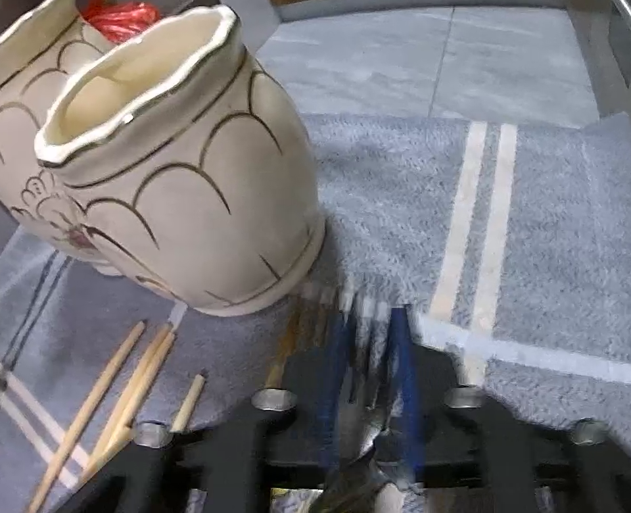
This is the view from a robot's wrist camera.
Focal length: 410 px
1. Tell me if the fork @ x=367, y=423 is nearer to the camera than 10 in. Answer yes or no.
Yes
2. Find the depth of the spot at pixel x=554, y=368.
Approx. 4.4 in
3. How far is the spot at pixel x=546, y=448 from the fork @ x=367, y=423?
Approx. 2.5 in
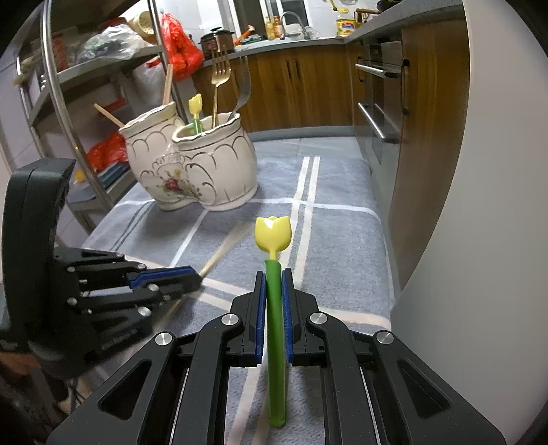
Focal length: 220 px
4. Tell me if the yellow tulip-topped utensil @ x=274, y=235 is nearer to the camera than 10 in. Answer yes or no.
Yes
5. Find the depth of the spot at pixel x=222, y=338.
Approx. 2.7 in
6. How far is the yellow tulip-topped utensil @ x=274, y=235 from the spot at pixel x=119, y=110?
Approx. 40.5 in
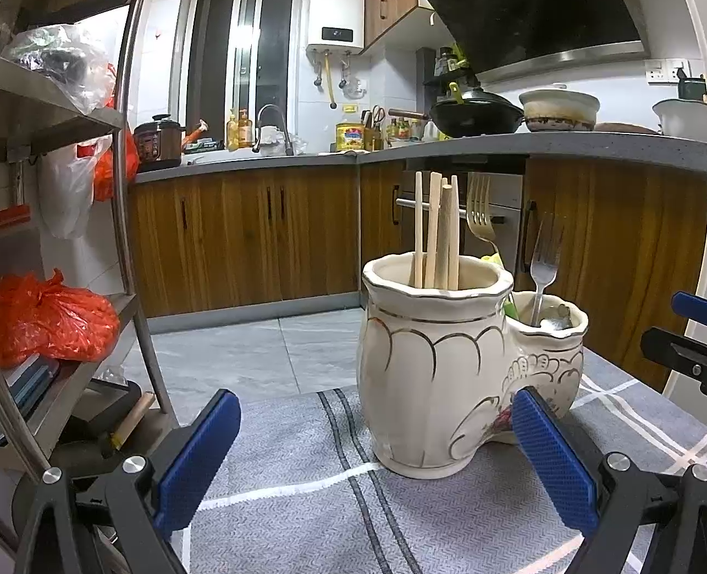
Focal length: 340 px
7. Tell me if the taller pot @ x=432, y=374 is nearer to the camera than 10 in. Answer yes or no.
Yes
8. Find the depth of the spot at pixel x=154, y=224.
Approx. 52.7 in
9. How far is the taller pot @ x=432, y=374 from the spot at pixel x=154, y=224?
Approx. 61.0 in
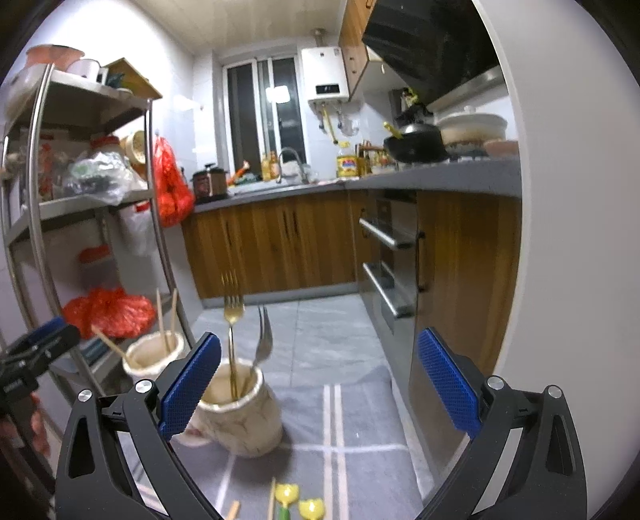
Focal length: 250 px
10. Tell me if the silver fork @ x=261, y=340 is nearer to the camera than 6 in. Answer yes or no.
No
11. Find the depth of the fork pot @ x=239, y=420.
Approx. 7.5 in
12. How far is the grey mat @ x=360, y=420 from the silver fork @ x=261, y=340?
Approx. 6.2 in
